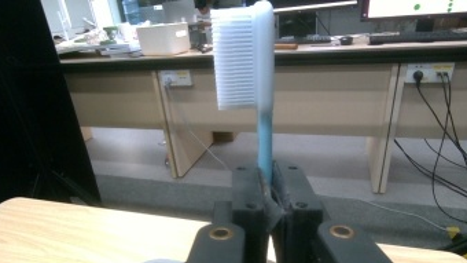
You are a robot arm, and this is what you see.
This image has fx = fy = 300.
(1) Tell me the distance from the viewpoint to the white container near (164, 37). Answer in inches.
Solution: 58.4 in
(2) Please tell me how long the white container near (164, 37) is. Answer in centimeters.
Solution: 25.6 cm
